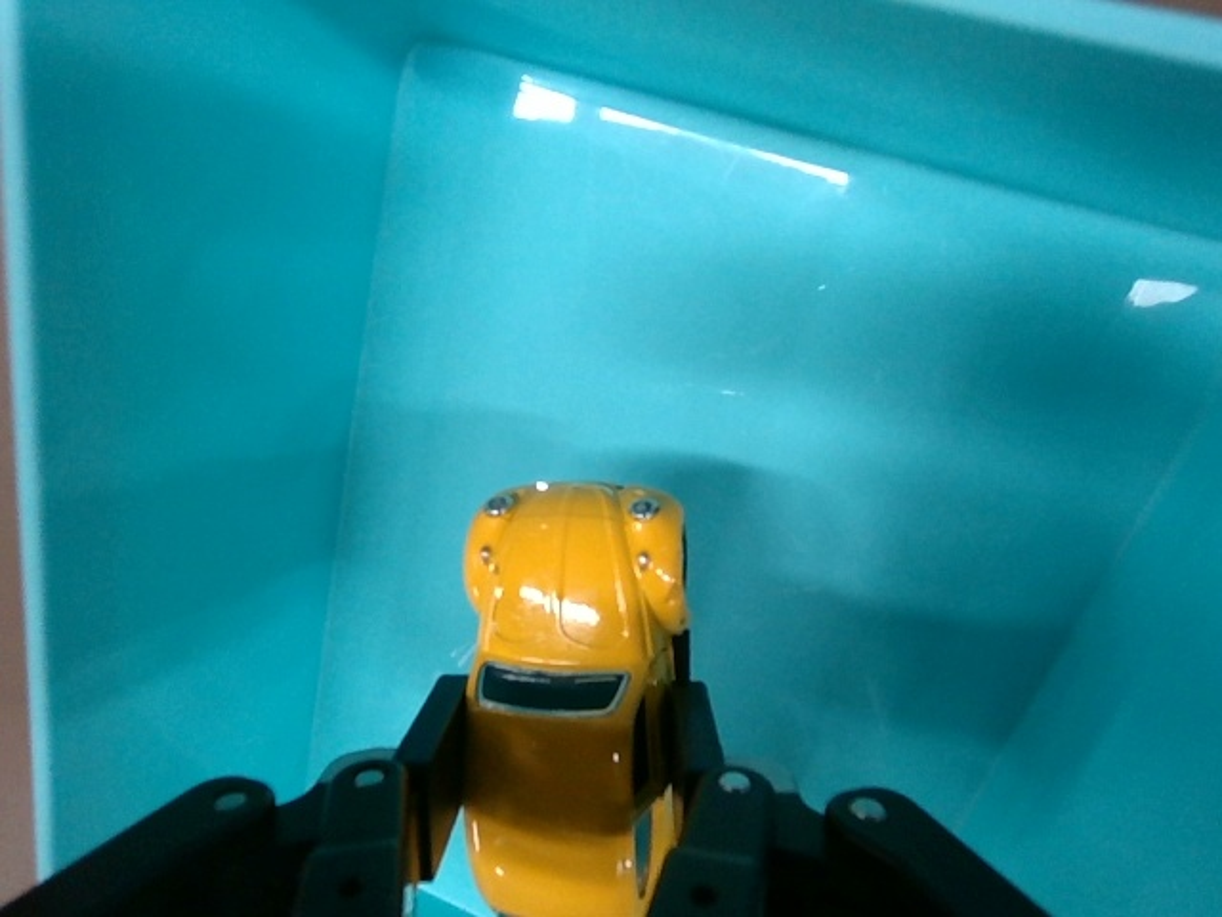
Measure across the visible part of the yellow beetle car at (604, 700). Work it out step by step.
Physical size ≈ 4.2 cm
Edges: (467, 699), (681, 701)
Size in the image = sqrt((681 - 467)^2 + (701 - 699)^2) = 214 px
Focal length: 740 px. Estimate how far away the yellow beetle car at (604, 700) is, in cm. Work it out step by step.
Depth = focal length * physical size / size in the image = 740 * 4.2 / 214 = 14.5 cm
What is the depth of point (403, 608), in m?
0.255
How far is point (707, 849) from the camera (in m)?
0.094
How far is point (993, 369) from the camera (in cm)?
18.7
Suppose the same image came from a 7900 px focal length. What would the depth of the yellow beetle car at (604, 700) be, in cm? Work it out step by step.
Depth = focal length * physical size / size in the image = 7900 * 4.2 / 214 = 155.0 cm
